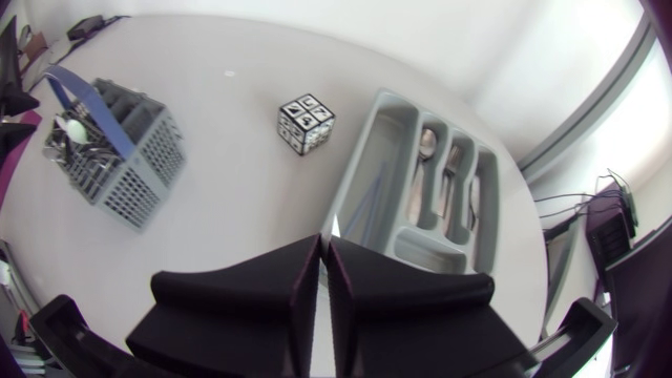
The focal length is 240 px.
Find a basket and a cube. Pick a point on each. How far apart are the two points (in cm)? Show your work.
Basket: pixel (122, 168), depth ≈ 18.4 cm
Cube: pixel (307, 119), depth ≈ 33.5 cm
Gap across the image ≈ 20.2 cm
Depth gap = 33.5 − 18.4 = 15.1 cm
Total distance = √(gap across the image² + depth gap²) = √(20.2² + 15.1²) = 25.2 cm
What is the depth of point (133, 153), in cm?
19.6
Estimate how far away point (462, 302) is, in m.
0.041
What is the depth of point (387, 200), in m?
0.353
